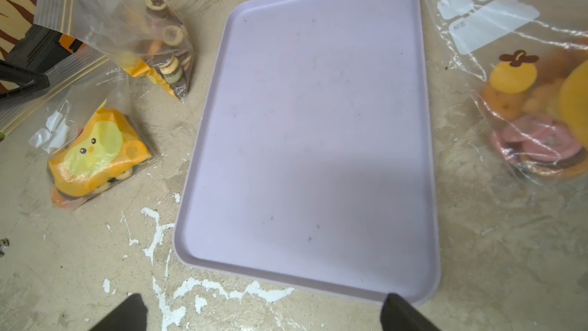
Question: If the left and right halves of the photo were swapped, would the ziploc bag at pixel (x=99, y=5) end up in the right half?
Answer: yes

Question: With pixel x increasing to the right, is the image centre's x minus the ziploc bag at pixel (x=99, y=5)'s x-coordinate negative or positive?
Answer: positive

